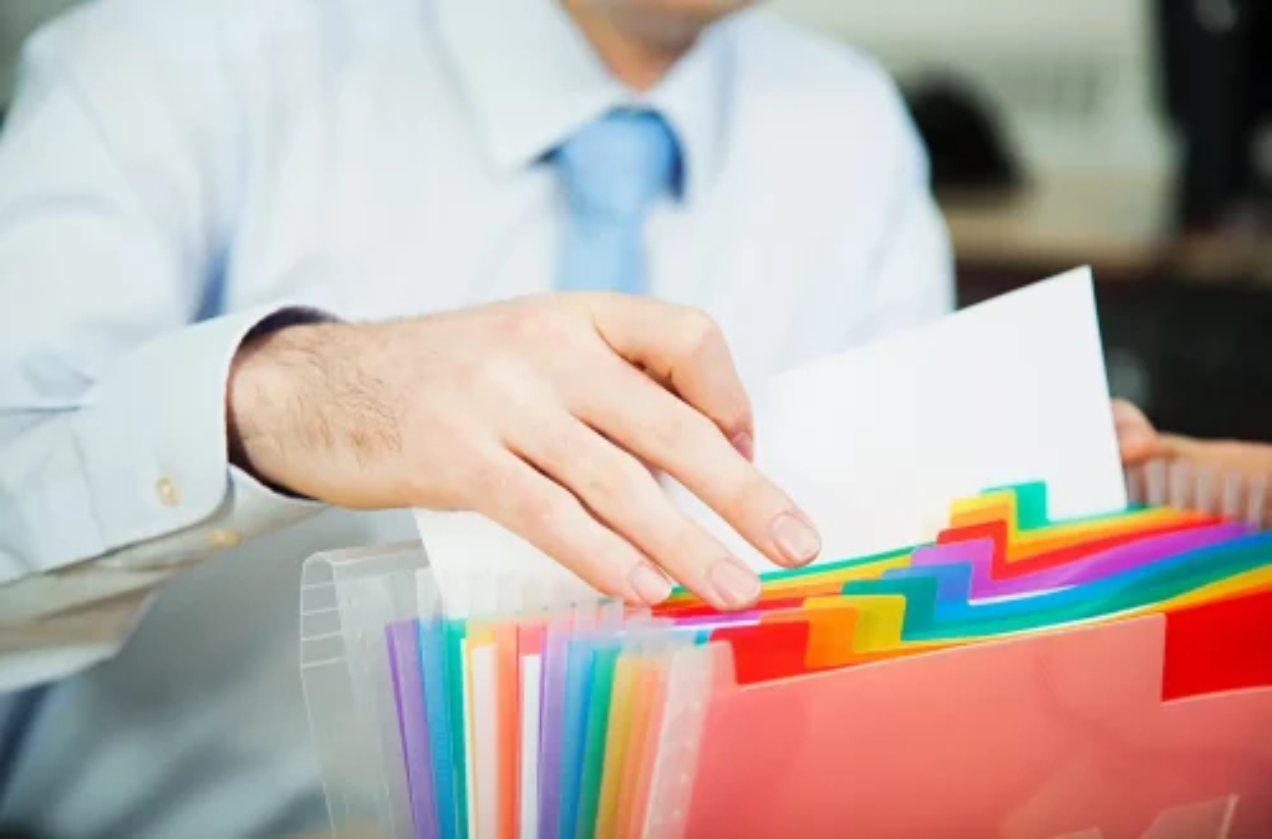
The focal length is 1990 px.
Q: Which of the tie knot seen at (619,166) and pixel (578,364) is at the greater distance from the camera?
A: tie knot seen at (619,166)
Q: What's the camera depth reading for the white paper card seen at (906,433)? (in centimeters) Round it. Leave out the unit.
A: 54
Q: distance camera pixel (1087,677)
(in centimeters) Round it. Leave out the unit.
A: 49
